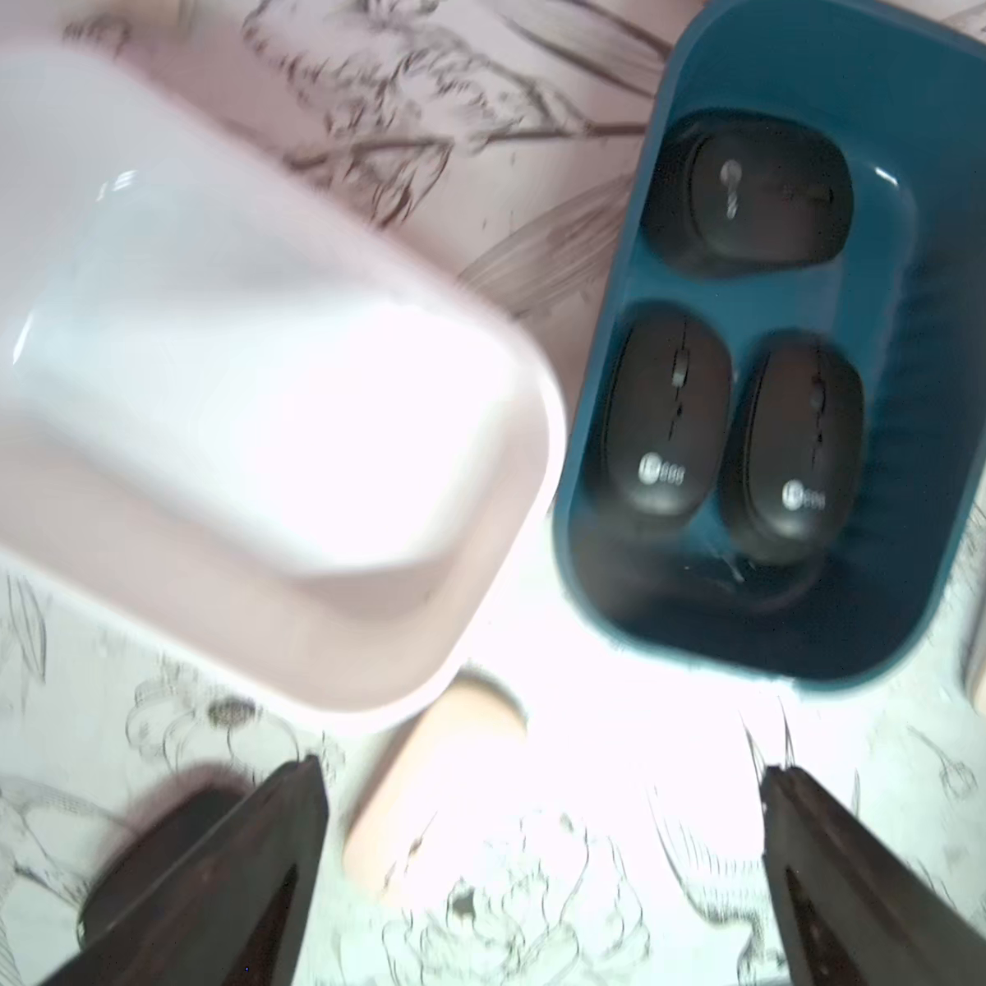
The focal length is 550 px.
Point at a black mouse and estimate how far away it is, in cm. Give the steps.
Location: (749, 190)
Edges: (742, 274), (755, 114)
Span in pixels = √((755 − 742)² + (274 − 114)²) = 161 px
True span ≈ 6.8 cm
Depth = focal length × true span / span in pixels = 550 × 6.8 / 161 = 23.2 cm
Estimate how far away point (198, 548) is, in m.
0.262
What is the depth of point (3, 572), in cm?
26.0
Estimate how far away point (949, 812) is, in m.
0.312
